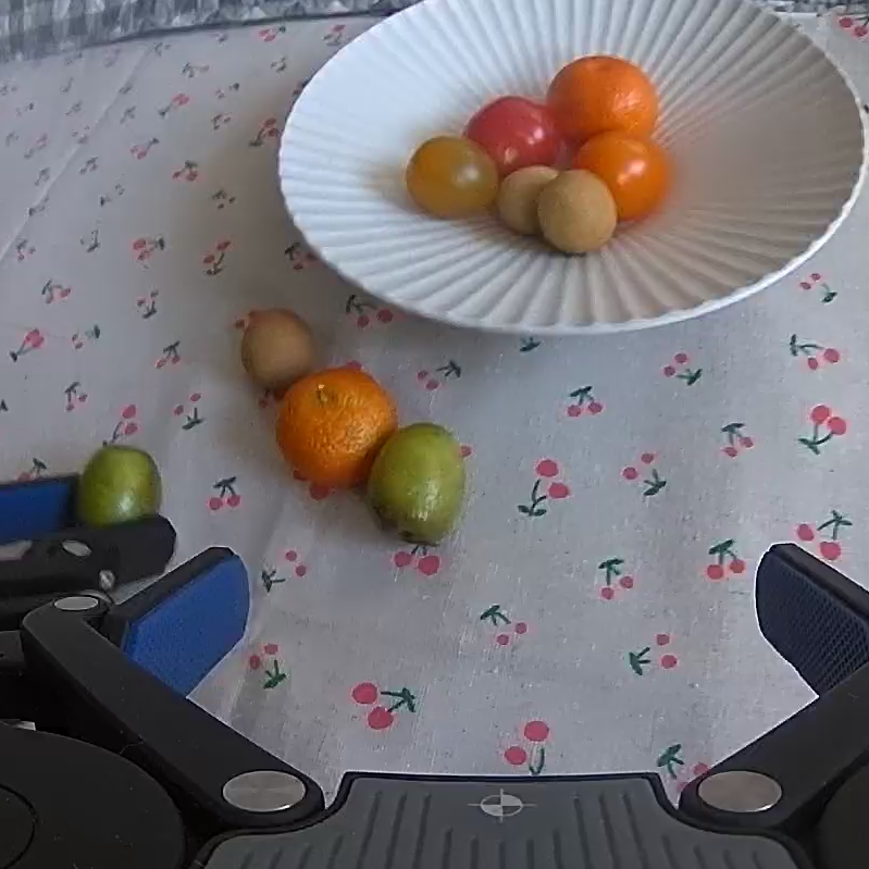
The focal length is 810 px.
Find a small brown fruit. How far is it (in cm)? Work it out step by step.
Position in the image: (275, 340)
Opposite edges: (278, 309), (278, 389)
Apparent size = 389 - 309 = 80 px
True size ~ 2.7 cm
Depth = focal length * true size / apparent size = 810 * 2.7 / 80 = 27.3 cm
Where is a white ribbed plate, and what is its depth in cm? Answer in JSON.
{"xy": [759, 120], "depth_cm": 29.5}
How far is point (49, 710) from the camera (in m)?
0.075
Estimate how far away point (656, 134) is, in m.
0.319
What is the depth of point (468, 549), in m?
0.231
